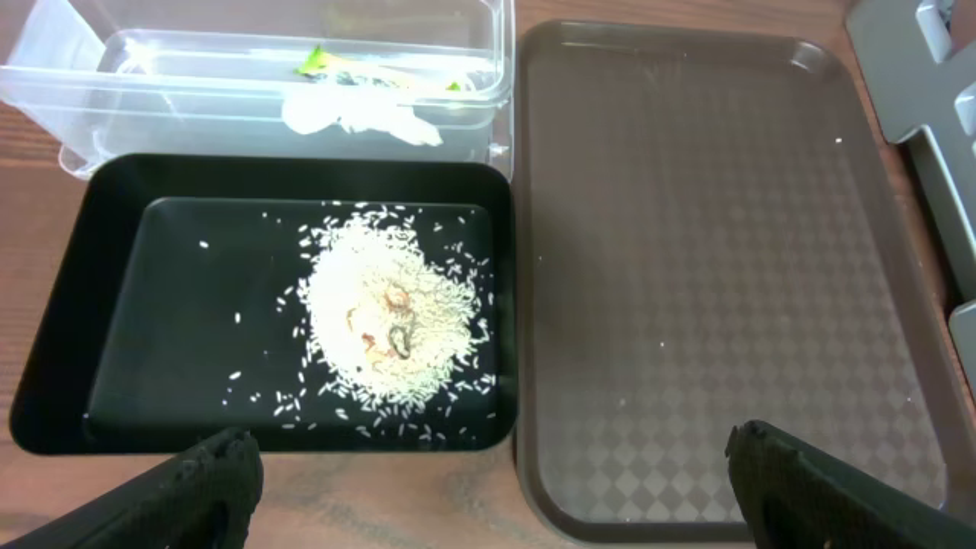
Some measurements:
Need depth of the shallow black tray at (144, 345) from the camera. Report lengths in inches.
About 12.4 inches from the camera.
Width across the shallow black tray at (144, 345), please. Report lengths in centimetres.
18.7 centimetres
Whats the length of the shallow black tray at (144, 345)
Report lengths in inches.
Estimated 10.6 inches.
